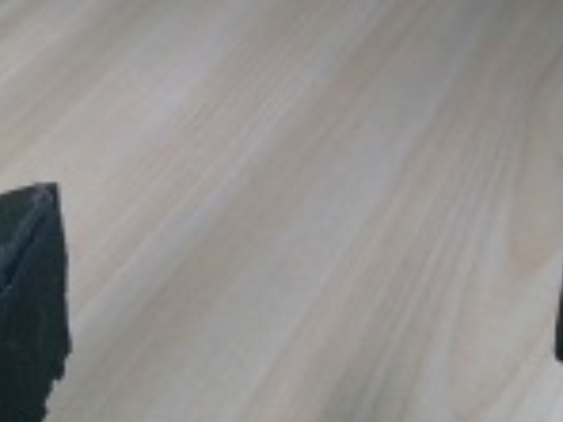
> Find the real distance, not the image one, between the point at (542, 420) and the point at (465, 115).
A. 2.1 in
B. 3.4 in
B
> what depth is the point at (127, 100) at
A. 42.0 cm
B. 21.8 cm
B
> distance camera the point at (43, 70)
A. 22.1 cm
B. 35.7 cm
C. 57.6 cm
A
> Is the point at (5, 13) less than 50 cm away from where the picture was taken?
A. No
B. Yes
B
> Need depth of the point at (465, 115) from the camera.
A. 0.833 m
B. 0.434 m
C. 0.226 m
C
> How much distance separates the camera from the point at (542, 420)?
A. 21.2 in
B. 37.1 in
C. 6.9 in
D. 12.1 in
C
